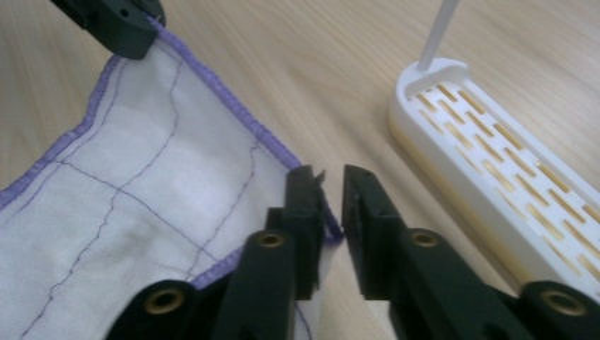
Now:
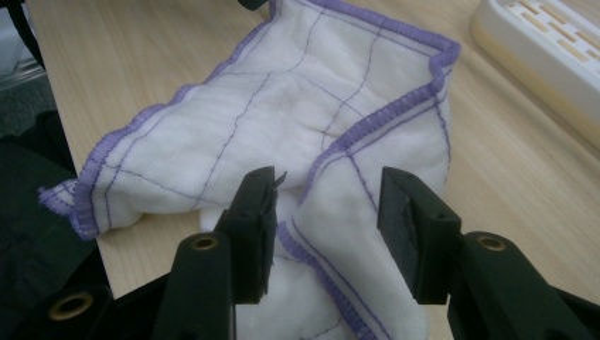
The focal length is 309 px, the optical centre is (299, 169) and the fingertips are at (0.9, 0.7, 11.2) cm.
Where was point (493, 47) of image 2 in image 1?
[405, 143]
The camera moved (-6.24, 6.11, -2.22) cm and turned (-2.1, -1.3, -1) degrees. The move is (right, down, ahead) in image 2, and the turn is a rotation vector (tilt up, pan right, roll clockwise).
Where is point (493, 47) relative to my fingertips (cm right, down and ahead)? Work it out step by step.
In image 1: (405, 143)
Lens distortion: small
With the camera's turn undone = (405, 143) rotated by (2.1, 1.3, 1) degrees = (414, 133)
Parallax in y = 133 - 47 = 86 px
Pixels from centre = 133 - 169 = -36 px
Depth = (focal length · move down - pixels from centre · move ahead) / parallax = (309 · 6.11 - (-36) · (-2.22)) / 86 = (1887.99 - 79.92) / 86 = 1808.07 / 86 = 21.0 cm
Right of the camera ≈ 13.3 cm
Down from the camera ≈ -8.4 cm
Offset = (right, down, depth) - fingertips = (13.3, -8.4, 21.0) - (0.9, 0.7, 11.2) = (12.4, -9.1, 9.8) cm
Would the fingertips close on that exact spot? no
